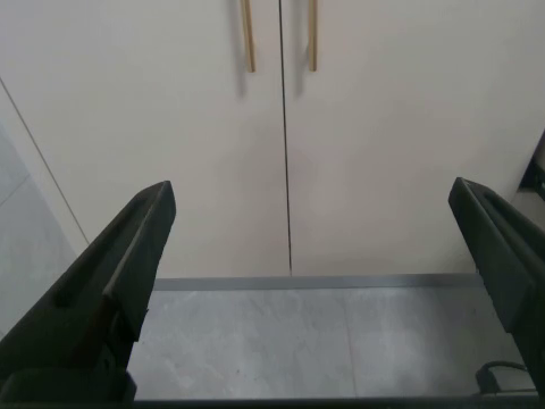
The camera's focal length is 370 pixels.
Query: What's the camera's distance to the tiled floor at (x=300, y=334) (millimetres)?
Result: 785 mm
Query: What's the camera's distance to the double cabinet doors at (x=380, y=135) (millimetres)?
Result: 556 mm
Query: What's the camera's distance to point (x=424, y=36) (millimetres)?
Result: 462 mm
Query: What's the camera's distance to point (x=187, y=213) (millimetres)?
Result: 664 mm
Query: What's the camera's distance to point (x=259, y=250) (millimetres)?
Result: 725 mm
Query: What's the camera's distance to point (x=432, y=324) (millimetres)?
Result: 781 mm
